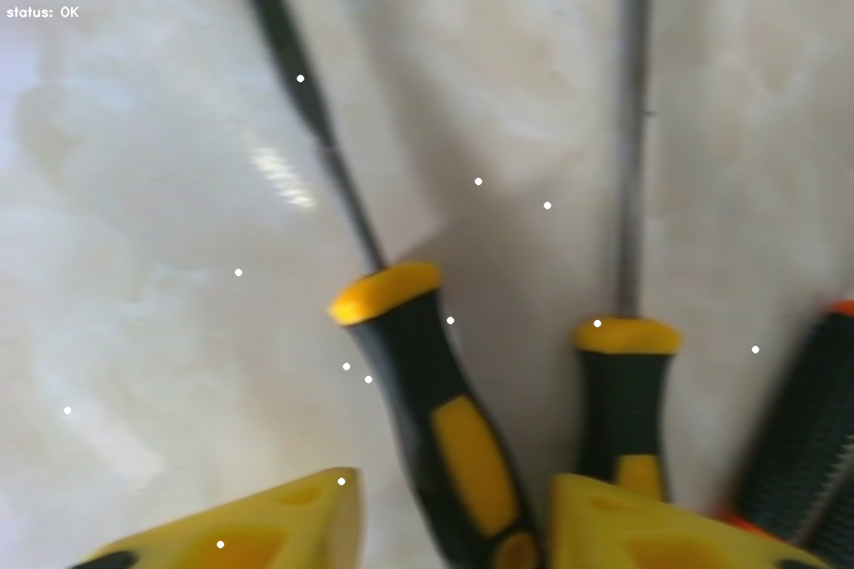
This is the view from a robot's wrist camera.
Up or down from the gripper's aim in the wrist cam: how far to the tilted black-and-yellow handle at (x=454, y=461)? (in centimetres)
A correction of 1.0 cm up.

